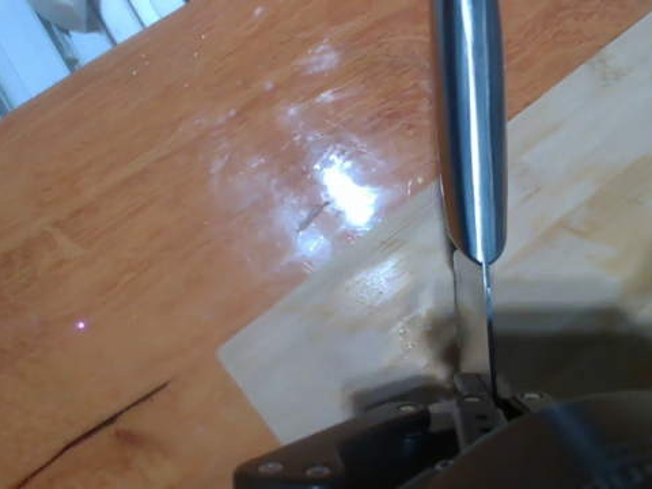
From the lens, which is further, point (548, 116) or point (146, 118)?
point (146, 118)

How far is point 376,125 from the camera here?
32.3 cm

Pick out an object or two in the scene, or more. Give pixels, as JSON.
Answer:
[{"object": "knife", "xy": [472, 150]}]

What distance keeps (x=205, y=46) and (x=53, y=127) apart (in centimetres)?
9.2

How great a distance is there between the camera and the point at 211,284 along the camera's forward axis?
1.084 ft

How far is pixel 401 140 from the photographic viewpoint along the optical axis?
0.322m

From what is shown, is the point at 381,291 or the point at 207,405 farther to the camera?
the point at 207,405

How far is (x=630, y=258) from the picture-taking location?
0.950 feet

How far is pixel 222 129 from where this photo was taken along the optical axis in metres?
0.333

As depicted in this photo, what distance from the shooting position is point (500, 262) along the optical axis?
297 mm

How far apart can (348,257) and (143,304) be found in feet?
0.372

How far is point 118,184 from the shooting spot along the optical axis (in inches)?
13.29

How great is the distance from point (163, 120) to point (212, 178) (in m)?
0.041

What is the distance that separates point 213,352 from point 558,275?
7.13 inches

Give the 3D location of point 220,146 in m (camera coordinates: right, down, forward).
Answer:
(-0.056, -0.052, 0.332)

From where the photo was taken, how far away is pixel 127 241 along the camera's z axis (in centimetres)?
33.6

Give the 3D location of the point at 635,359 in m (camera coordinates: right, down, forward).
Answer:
(0.150, 0.056, 0.288)
